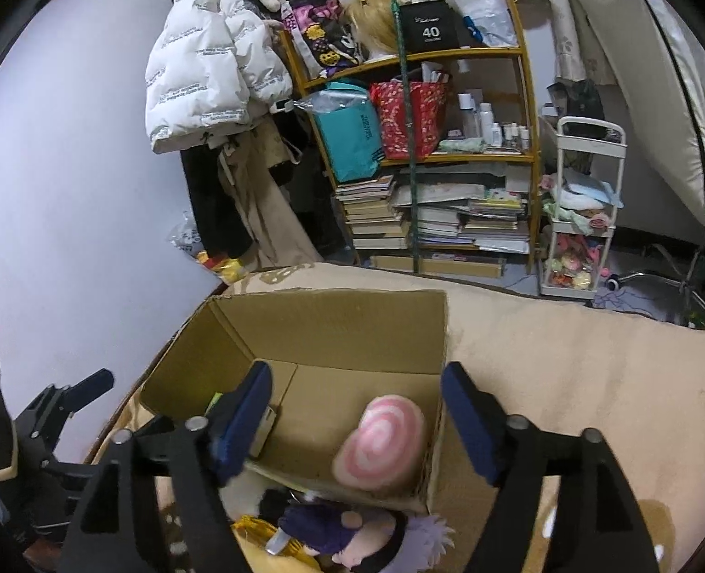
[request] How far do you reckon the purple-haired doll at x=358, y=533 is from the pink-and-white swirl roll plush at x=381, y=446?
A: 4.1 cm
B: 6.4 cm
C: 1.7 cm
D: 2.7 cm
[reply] B
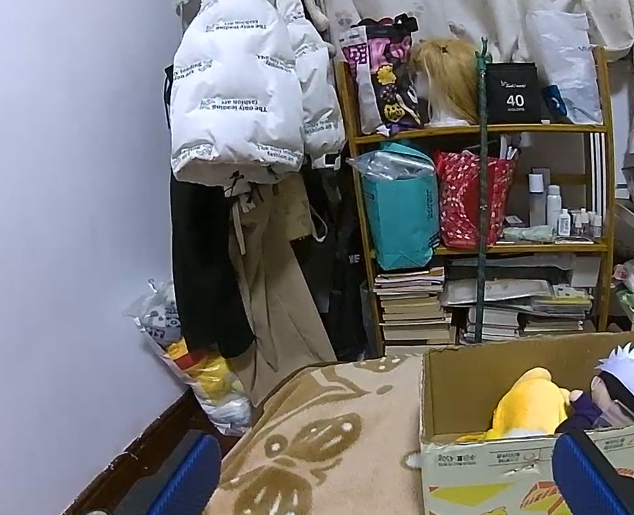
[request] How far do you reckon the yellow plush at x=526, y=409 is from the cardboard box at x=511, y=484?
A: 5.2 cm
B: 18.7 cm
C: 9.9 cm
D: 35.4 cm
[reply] C
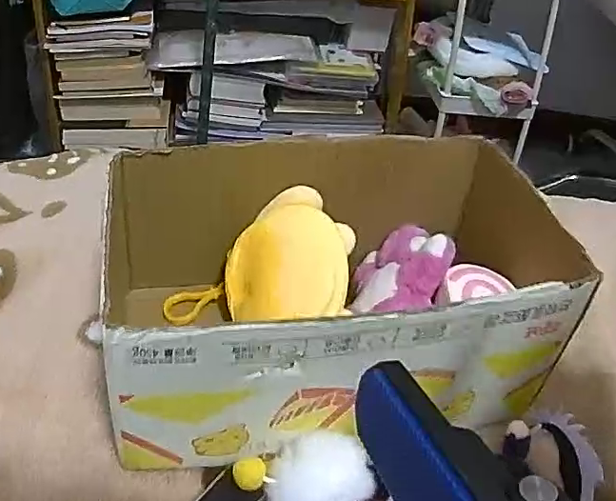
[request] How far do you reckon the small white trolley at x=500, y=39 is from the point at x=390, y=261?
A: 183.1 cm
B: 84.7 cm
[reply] B
